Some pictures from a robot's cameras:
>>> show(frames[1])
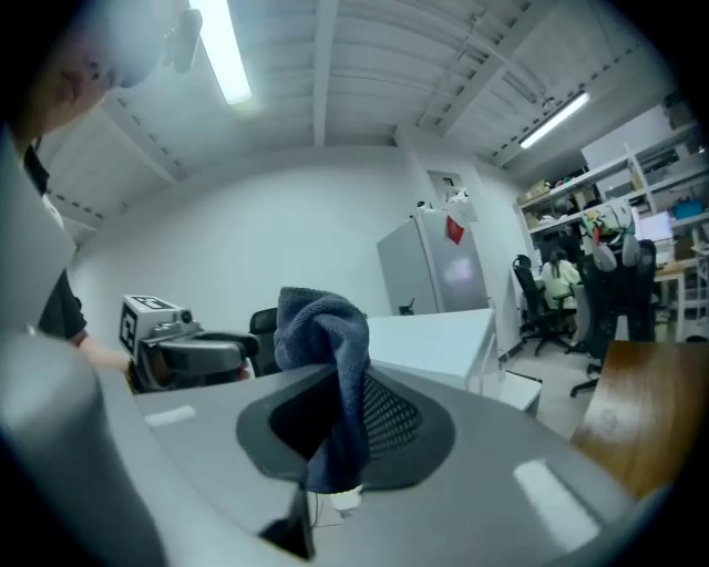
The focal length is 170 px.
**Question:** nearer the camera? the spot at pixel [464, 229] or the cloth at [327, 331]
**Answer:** cloth at [327, 331]

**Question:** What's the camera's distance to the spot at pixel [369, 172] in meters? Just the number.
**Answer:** 1.54

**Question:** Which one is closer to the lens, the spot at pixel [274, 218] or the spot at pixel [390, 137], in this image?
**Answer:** spot at pixel [274, 218]

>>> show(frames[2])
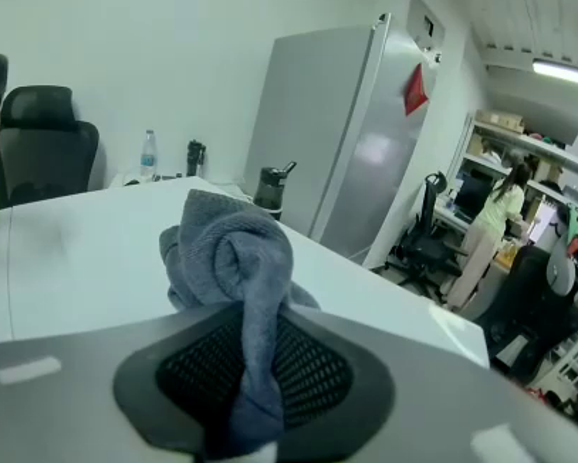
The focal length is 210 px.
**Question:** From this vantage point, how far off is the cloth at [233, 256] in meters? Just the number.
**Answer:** 0.11

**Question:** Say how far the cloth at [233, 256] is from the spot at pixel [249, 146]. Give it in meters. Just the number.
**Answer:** 1.05

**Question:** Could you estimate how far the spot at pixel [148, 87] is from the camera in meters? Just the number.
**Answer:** 0.66

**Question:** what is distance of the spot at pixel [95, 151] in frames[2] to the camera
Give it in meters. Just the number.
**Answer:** 0.64

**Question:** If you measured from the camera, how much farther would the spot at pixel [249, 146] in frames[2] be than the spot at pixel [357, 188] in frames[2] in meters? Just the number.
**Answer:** 0.35

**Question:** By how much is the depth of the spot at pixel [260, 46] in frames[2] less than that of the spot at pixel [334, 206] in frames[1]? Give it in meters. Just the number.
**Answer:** 0.67

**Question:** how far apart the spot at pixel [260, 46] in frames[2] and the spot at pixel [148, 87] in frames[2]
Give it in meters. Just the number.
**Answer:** 0.55

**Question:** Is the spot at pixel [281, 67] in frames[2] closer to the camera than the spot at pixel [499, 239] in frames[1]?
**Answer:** Yep.

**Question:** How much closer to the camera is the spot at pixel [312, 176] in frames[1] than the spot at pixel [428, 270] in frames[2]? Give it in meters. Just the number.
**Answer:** 0.55

